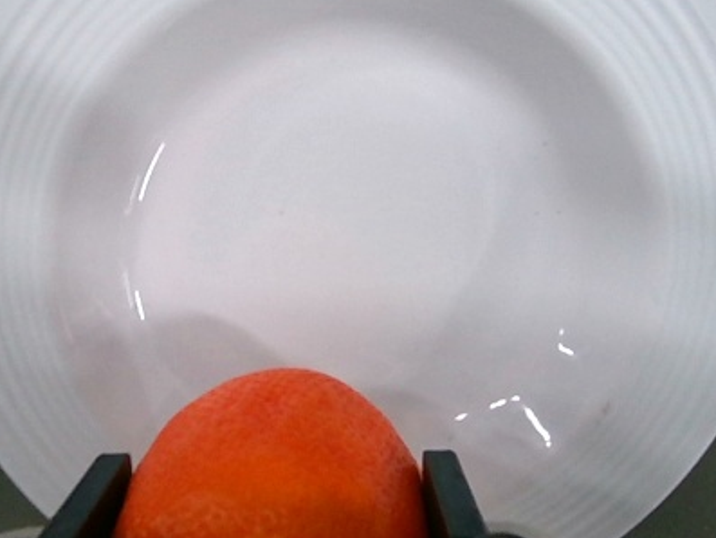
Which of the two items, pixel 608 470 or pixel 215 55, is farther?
pixel 608 470

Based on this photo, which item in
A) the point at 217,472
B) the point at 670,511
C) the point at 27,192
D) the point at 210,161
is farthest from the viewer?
the point at 670,511

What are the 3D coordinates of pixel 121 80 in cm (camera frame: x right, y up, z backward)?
(-5.8, 4.6, -16.7)

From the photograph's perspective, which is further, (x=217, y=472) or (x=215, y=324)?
(x=215, y=324)

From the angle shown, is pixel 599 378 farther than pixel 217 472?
Yes

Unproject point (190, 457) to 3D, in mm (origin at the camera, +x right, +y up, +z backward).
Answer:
(-33, -37, -136)

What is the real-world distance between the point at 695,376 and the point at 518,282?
54 mm

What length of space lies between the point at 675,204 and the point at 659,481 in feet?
0.265

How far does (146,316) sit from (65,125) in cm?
5.9

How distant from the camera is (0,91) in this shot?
15.8 centimetres

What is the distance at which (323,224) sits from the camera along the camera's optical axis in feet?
0.659

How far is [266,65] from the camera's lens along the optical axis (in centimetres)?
18.2

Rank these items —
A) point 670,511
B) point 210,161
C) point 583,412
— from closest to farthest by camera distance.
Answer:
point 210,161
point 583,412
point 670,511

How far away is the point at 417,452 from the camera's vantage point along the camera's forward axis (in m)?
0.220

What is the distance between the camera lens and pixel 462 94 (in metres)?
0.191

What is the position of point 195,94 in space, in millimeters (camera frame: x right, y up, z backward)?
(-43, 46, -181)

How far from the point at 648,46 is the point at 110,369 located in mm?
164

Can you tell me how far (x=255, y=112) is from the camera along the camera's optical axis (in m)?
0.188

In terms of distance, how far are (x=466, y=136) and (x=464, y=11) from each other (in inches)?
1.36

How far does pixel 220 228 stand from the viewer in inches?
7.78

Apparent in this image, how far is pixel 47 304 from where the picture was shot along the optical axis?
181 mm

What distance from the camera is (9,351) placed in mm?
180

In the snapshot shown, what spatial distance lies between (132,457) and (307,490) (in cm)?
8.9
